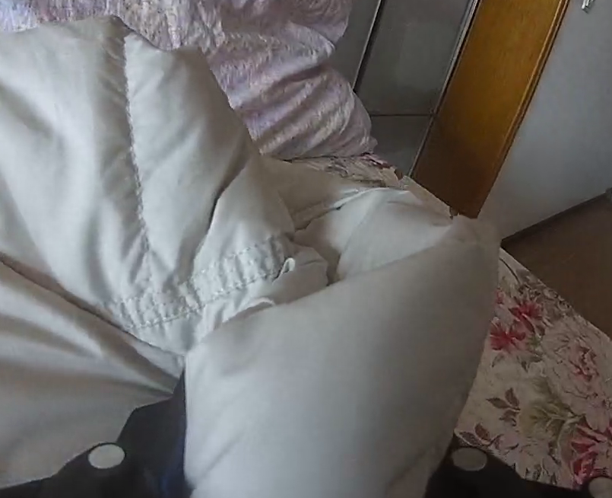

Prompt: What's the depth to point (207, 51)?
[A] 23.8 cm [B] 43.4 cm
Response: [B] 43.4 cm

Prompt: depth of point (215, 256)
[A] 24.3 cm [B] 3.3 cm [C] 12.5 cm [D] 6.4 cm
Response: [C] 12.5 cm

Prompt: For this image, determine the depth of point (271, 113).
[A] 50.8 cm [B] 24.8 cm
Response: [A] 50.8 cm

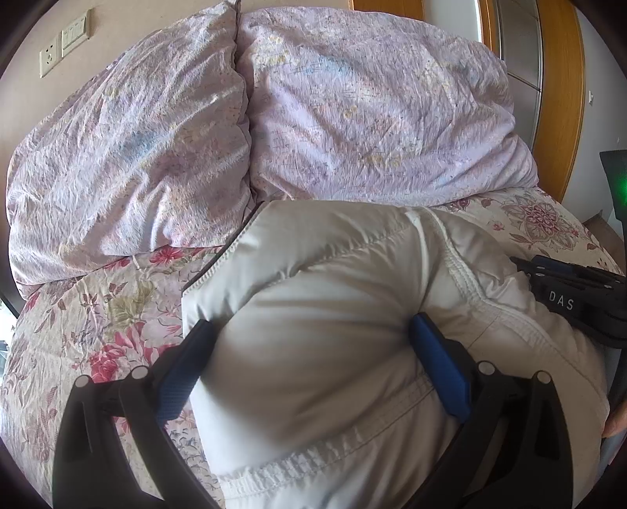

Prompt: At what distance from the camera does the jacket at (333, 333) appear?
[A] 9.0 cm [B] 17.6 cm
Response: [A] 9.0 cm

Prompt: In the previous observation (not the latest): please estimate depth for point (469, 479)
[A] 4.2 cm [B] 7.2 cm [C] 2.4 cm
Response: [B] 7.2 cm

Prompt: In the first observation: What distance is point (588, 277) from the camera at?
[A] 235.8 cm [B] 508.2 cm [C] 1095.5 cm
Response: [A] 235.8 cm

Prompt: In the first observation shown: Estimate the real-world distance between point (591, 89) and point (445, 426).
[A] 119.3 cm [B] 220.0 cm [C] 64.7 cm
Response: [B] 220.0 cm

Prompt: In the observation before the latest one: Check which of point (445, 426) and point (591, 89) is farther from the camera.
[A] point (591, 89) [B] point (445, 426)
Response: [A] point (591, 89)

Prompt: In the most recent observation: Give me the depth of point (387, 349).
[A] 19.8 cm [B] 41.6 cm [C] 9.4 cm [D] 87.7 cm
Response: [C] 9.4 cm

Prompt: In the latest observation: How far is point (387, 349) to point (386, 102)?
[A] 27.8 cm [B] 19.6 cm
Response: [A] 27.8 cm

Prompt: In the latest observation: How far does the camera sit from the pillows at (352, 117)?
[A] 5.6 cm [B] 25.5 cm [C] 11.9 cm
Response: [B] 25.5 cm

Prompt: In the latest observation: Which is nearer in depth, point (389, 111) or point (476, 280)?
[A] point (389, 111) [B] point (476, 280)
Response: [B] point (476, 280)

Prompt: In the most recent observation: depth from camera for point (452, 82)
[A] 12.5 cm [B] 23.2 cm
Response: [B] 23.2 cm

